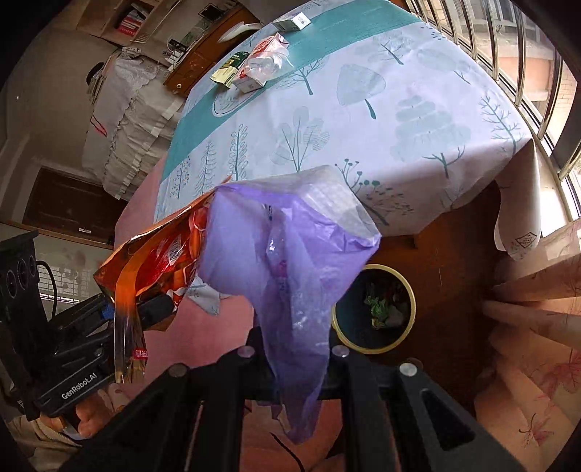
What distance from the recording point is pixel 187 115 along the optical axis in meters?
0.504

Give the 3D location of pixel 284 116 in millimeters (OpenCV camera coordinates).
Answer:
(-9, -167, 245)

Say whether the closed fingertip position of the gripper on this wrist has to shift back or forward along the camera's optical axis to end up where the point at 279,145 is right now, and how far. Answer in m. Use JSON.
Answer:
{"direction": "forward", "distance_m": 0.110}

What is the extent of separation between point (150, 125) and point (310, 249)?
1.770 m

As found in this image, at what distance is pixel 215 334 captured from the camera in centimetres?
54.4

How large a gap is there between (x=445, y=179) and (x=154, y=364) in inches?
39.11

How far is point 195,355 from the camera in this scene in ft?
1.715

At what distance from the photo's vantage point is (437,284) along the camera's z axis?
63.9cm

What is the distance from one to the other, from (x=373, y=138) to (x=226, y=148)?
0.757ft

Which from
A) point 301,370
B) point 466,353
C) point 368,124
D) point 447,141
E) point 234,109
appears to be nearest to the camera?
point 301,370

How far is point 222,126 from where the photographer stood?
34.1 centimetres

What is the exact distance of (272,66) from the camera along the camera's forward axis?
228 millimetres

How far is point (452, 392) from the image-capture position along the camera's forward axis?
50.8 cm

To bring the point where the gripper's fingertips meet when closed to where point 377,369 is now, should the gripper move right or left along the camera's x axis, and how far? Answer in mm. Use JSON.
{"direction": "right", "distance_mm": 32}

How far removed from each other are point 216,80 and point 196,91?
0.961 feet

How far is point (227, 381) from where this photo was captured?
0.063 m

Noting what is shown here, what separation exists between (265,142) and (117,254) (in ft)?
0.708

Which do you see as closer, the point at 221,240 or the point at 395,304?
the point at 221,240

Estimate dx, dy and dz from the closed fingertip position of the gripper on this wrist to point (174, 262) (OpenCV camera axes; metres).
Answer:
(-0.078, -0.028, 0.004)

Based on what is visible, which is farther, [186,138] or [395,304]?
[395,304]

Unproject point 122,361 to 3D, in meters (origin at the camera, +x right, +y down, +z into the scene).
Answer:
(-0.093, 0.062, 0.085)

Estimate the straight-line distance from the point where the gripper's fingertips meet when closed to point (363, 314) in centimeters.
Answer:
67.3

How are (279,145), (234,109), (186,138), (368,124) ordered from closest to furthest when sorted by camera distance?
(368,124) < (279,145) < (234,109) < (186,138)

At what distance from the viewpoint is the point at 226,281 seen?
9.2 centimetres

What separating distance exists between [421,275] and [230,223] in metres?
0.765

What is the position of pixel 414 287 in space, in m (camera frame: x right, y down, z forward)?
(0.430, 0.132, 0.687)

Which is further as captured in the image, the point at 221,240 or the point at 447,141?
the point at 447,141
